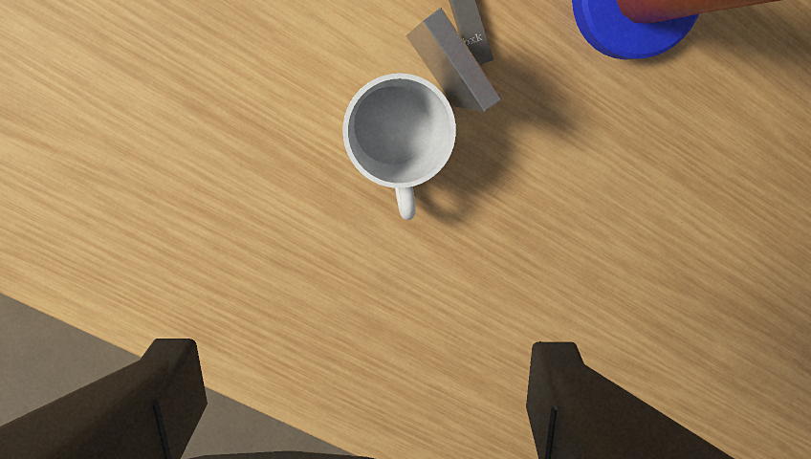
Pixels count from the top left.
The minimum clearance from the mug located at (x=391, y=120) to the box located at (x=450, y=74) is 1.0 centimetres.
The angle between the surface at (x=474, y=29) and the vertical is 90 degrees.
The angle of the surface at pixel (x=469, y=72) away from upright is 90 degrees.
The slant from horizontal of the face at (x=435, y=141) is 84 degrees.
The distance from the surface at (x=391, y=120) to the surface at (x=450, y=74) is 7.9 centimetres.
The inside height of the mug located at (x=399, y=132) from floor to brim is 5.9 centimetres.
